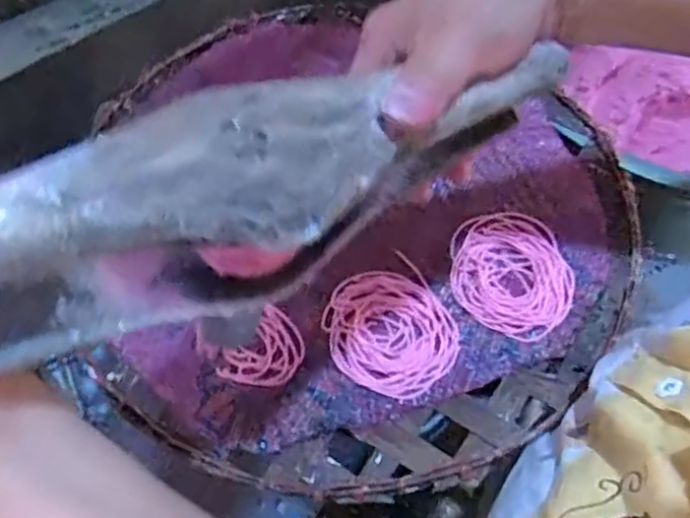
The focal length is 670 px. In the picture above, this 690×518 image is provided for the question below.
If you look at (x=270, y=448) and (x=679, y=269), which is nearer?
(x=270, y=448)

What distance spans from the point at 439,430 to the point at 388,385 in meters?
0.039

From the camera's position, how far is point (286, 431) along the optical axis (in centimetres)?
39.0

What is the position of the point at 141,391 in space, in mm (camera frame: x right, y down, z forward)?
(-123, 80, 400)

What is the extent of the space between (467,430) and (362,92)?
22.3 cm

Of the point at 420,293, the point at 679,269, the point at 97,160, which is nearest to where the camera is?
the point at 97,160

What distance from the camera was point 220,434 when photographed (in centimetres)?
38.8

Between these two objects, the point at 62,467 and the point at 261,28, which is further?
the point at 261,28

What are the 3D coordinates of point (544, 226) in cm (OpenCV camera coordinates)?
(13.5, -2.2, 45.9)

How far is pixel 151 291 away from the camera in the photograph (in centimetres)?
25.3

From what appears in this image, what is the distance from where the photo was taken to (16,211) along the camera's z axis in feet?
0.651

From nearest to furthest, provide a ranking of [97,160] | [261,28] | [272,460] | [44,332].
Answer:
[97,160] → [44,332] → [272,460] → [261,28]

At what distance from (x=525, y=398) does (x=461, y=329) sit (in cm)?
5.5

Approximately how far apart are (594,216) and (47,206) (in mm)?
369

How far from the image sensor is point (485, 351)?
41.6cm

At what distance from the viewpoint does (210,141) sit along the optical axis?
226 mm

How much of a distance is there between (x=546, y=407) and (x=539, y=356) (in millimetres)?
30

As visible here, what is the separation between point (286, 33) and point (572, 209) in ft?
0.869

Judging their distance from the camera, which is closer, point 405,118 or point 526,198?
point 405,118

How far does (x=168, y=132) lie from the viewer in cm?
22.7

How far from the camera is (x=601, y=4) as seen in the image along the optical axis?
0.309m

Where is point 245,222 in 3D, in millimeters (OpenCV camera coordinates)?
(-33, -12, 222)

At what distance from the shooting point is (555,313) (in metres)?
0.421
